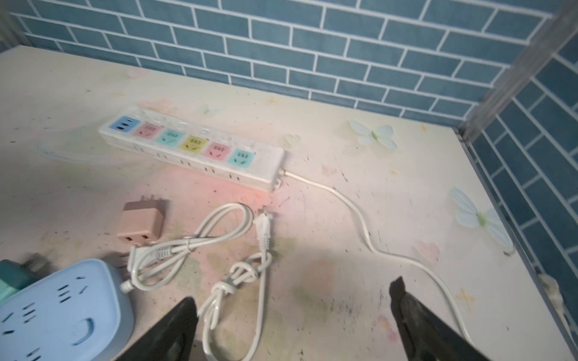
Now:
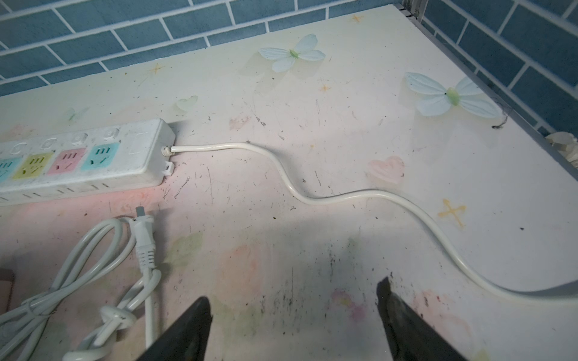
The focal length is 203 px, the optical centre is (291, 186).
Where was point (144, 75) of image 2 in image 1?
[261, 101]
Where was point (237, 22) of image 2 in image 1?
[337, 91]
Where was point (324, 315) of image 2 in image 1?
[372, 328]
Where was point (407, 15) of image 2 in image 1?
[460, 140]
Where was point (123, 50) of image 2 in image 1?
[250, 75]
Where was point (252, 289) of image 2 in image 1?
[327, 292]
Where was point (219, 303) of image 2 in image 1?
[303, 291]
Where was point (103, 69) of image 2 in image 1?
[227, 81]
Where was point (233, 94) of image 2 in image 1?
[326, 147]
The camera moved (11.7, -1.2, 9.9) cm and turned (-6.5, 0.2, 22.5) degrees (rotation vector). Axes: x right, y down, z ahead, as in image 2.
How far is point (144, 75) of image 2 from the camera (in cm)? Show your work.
Match in image 1: (261, 101)
Lens distortion: small, but non-square pixels can throw off triangulation
Depth ≈ 37.3 cm
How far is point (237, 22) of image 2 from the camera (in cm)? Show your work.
Match in image 1: (337, 91)
Lens distortion: small, but non-square pixels can throw off triangulation
Depth ≈ 39.7 cm
